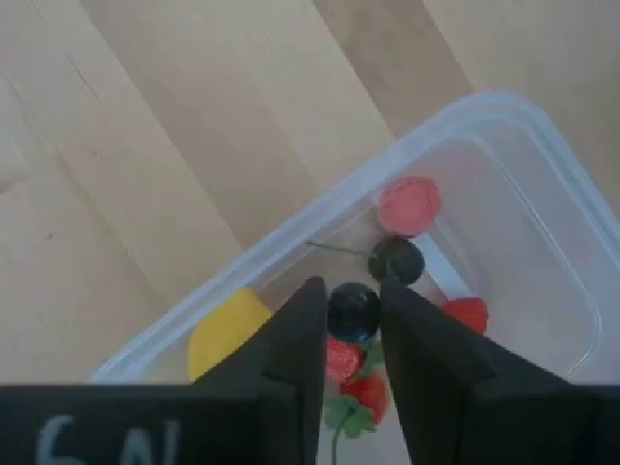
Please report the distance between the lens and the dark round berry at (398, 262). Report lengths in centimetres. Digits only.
19.1

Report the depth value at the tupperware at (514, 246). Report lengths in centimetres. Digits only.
21.3

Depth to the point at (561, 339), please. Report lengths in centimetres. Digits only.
21.7

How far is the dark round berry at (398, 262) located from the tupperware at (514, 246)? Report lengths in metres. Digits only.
0.069

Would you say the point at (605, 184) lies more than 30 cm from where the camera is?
No

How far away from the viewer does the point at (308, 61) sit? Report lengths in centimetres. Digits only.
20.1

